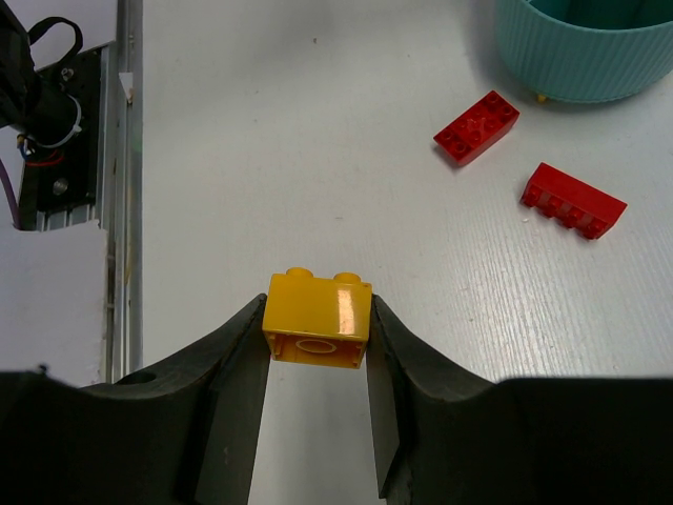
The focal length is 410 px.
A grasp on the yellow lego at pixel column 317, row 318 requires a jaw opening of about 31mm.
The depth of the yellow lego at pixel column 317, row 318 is 123mm.
